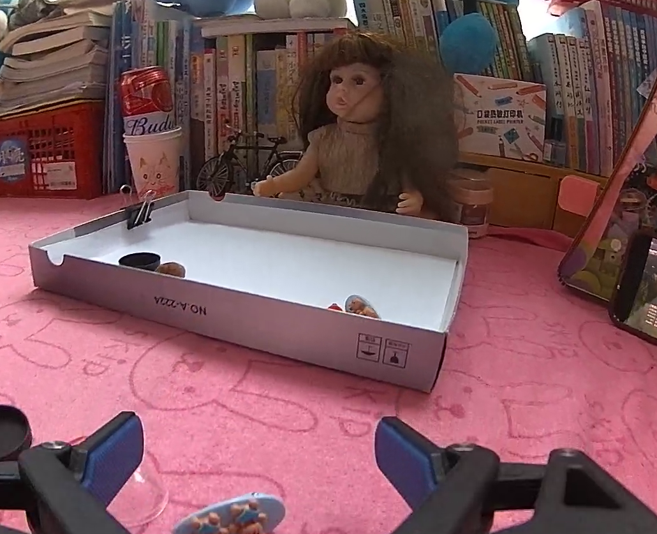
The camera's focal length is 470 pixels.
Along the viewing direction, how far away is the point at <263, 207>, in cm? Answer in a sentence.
It's about 48.9 cm away.
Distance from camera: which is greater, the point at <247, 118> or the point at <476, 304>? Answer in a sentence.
The point at <247, 118>, it's more distant.
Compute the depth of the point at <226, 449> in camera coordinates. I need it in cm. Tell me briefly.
Maybe 18.9 cm.
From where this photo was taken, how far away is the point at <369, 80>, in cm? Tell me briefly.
Close to 47.0 cm.
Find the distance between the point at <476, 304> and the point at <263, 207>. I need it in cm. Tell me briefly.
Roughly 24.2 cm in a straight line.
